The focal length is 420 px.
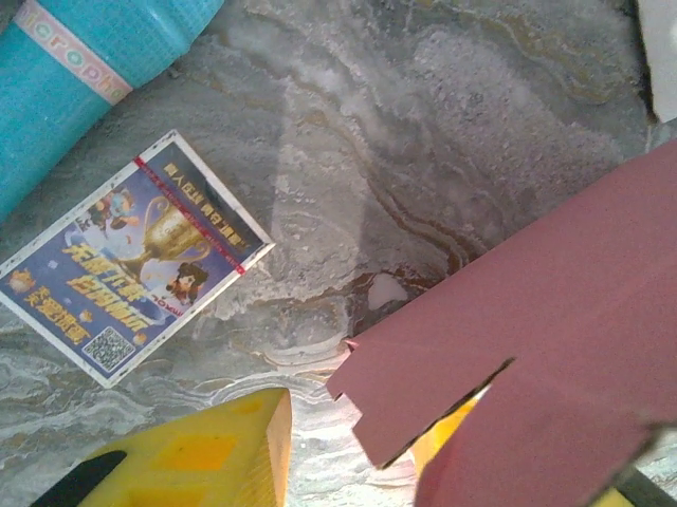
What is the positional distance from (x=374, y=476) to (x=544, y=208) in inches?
7.03

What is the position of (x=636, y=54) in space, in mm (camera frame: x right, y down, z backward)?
(171, -117, -240)

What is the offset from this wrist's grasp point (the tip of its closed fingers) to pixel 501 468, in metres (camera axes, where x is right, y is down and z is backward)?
(0.021, -0.005, 0.035)

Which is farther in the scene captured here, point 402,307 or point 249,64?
point 402,307

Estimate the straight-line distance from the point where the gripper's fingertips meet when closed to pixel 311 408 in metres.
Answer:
0.127

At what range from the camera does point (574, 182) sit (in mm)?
240

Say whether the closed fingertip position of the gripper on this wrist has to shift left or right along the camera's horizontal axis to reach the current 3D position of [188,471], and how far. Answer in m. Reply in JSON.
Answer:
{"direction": "left", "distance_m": 0.025}

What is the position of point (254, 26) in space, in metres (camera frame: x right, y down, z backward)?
(-0.038, -0.097, -0.176)

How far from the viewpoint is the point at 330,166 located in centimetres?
19.5

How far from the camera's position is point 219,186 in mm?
164

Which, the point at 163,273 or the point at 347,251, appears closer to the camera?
the point at 163,273

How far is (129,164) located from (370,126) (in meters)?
0.107

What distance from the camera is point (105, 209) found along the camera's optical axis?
153mm

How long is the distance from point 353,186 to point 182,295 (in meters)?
0.092

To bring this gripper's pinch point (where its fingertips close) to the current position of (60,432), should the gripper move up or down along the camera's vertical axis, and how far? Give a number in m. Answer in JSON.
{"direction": "down", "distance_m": 0.042}

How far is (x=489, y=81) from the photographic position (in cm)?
21.4

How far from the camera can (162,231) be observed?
6.30 inches

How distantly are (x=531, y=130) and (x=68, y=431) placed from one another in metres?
0.269

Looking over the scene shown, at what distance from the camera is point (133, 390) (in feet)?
0.601

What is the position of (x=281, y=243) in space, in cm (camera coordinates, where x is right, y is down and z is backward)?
(-2.9, -0.5, -19.4)

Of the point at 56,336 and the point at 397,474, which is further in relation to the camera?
the point at 397,474

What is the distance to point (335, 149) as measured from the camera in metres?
0.195

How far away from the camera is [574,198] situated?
239 mm

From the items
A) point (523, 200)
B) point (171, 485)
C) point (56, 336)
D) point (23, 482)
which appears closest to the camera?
point (171, 485)

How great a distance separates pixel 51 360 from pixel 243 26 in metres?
0.162

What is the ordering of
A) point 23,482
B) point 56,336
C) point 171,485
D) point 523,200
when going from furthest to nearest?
point 523,200 > point 23,482 > point 56,336 > point 171,485

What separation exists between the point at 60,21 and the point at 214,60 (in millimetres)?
60
